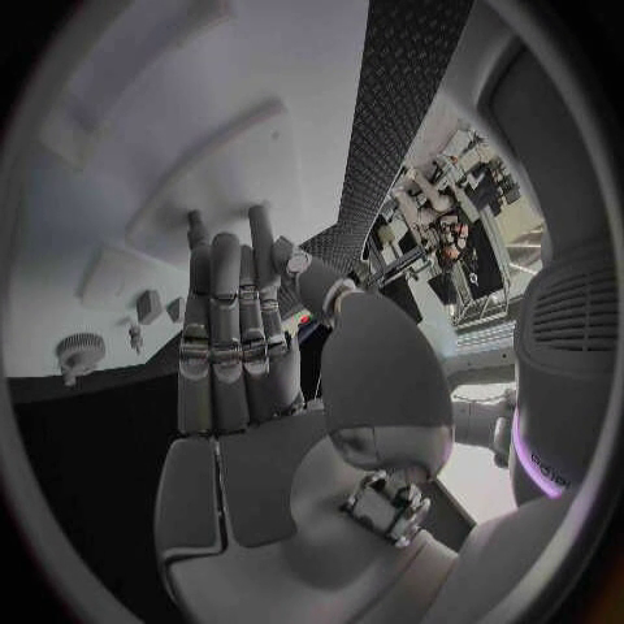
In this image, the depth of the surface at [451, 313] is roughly 2.554 m.
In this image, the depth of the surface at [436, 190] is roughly 1.389 m.
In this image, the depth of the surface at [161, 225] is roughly 0.081 m.
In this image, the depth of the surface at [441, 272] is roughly 2.268 m.
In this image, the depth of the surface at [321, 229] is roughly 0.216 m.
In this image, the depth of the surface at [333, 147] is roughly 0.108 m.
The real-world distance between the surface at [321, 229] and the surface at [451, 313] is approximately 3.523 m.
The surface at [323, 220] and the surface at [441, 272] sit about 2.989 m from each other.
